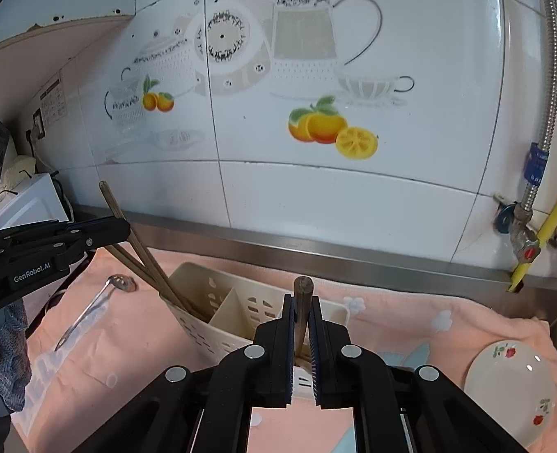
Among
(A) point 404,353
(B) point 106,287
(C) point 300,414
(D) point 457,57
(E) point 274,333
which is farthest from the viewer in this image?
(B) point 106,287

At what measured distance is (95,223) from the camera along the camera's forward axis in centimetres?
15.0

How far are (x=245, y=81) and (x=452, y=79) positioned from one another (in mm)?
221

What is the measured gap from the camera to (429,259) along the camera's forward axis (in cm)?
29.7

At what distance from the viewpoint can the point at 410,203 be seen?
26.8cm

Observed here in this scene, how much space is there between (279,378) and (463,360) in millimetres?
367

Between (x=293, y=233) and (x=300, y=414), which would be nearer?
(x=300, y=414)

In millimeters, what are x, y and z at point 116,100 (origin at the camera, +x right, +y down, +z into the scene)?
(-268, -207, 314)

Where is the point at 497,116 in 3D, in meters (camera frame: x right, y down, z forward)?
(0.225, -0.120, 0.170)

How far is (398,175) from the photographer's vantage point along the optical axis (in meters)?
0.256

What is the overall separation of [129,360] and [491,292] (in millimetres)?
561

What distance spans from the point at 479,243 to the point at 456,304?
9.4 centimetres

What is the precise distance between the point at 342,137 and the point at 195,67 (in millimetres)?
199

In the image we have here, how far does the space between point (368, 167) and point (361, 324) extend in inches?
9.06

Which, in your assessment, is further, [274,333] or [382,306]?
[382,306]

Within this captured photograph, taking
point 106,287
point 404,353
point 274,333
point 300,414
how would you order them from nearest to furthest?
point 274,333 → point 300,414 → point 404,353 → point 106,287

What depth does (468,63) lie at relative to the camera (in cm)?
15.5

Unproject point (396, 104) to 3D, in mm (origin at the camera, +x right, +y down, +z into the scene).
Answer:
(116, -125, 214)

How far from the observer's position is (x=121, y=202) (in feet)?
1.500

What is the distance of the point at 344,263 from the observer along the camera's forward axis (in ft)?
1.053

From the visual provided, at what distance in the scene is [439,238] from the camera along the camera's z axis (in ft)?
0.908

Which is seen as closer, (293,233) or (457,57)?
(457,57)

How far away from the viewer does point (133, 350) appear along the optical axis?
323 millimetres
